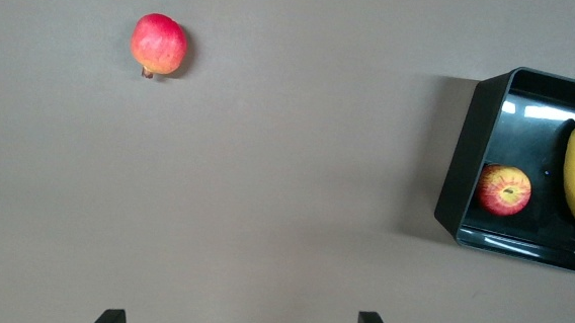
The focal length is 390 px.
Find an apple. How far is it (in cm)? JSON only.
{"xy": [502, 189], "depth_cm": 55.1}
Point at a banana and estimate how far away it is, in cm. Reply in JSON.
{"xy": [572, 174], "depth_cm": 57.9}
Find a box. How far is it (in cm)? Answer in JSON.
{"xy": [524, 110], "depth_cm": 59.6}
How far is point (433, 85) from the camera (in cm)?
59.2
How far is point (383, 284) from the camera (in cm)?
65.3
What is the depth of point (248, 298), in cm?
66.4
